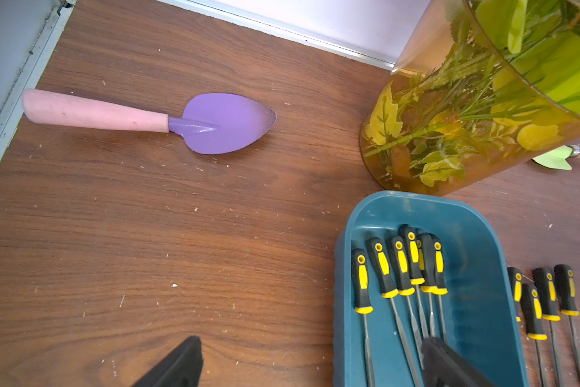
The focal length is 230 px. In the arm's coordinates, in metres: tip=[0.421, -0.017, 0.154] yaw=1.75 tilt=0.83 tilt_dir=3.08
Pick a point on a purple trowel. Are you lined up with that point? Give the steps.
Purple trowel: pixel (225, 121)
Going straight down, the gripper lands at: (273, 315)
Gap right in the picture ~ -0.066 m
Gap up in the picture ~ 0.194 m
Picture right, in the arm's axes = (cos(yaw), sin(yaw)) = (cos(1.75), sin(1.75)) = (-0.178, 0.984)
Picture up, in the arm's axes = (-sin(yaw), cos(yaw)) = (-0.984, -0.178)
Move = gap right * picture right + gap up * picture up = -0.066 * (-0.178, 0.984) + 0.194 * (-0.984, -0.178) = (-0.179, -0.099) m
Target = tip + move = (0.421, -0.017) + (-0.179, -0.099) = (0.242, -0.116) m
Distance to move = sqrt((-0.179)**2 + (-0.099)**2) = 0.205 m
Lined up (within 0.02 m)? 0.205 >= 0.02, so no
